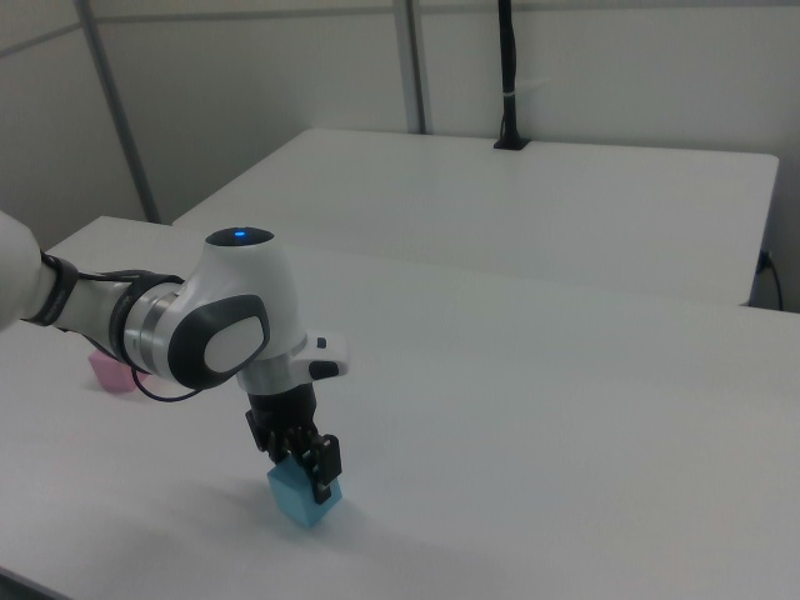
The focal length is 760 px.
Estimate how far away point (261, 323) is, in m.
0.76
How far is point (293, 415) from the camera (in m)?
0.85
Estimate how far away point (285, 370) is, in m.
0.82
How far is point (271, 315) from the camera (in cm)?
78.5
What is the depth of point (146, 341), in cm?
72.5
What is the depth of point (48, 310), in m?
0.71
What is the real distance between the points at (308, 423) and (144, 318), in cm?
23.4
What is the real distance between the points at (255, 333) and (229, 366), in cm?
4.3
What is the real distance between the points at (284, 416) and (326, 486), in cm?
12.0
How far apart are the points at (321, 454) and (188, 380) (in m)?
0.20
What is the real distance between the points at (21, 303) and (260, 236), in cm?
25.3
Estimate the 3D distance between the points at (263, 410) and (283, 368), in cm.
6.6
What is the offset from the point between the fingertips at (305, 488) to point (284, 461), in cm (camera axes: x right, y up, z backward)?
-2.8, 3.2, -0.7
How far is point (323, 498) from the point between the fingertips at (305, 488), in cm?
4.4
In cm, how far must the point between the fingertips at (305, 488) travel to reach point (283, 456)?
4.8
